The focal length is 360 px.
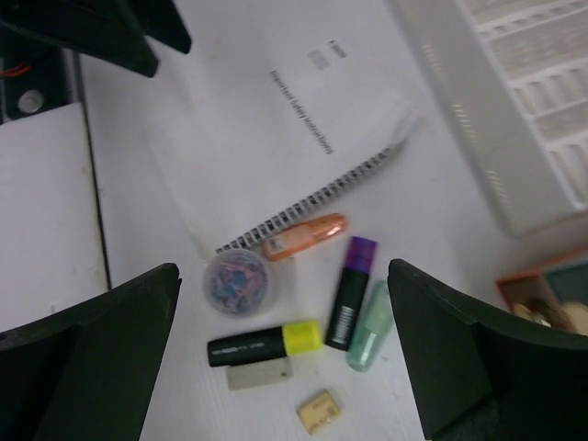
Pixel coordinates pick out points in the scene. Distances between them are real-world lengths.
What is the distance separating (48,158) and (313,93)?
310 millimetres

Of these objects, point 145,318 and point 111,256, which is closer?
point 145,318

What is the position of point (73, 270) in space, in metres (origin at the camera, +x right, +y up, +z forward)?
(-0.229, -0.049, 0.369)

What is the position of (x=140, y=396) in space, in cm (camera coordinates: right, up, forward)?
(-4.8, -5.4, 11.2)

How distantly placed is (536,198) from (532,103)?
0.142 m

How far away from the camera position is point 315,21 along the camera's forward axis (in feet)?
1.424

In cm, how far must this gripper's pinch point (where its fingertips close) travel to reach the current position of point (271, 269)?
21.1

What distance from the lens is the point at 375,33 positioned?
1.389ft

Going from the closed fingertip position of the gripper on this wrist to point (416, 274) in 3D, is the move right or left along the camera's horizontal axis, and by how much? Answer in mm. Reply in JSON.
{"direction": "right", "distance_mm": 47}

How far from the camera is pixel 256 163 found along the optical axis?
389mm

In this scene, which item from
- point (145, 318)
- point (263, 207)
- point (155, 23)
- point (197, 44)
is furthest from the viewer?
point (197, 44)

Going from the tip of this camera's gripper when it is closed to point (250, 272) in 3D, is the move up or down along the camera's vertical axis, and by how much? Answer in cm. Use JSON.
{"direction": "down", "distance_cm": 2.3}

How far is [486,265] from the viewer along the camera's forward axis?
344 mm

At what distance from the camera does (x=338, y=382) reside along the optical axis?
1.070ft

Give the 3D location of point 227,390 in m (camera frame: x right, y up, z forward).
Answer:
(-0.062, -0.153, 0.330)

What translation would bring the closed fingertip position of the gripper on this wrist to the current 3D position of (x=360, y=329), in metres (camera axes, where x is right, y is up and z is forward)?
(0.064, -0.077, 0.180)

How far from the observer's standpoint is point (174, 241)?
37.2 cm

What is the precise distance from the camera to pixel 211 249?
1.204 feet

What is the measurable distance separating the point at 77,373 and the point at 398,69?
42.1 centimetres

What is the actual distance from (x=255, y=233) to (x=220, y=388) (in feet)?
0.478

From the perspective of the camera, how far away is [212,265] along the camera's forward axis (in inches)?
12.43

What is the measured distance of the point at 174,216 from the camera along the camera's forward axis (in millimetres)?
379

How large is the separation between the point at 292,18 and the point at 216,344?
381 mm

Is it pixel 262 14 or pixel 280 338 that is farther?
pixel 262 14

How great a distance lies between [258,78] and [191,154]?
118 millimetres

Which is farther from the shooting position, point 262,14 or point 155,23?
point 262,14

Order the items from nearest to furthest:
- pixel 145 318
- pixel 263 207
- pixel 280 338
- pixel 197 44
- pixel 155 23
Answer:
1. pixel 145 318
2. pixel 155 23
3. pixel 280 338
4. pixel 263 207
5. pixel 197 44
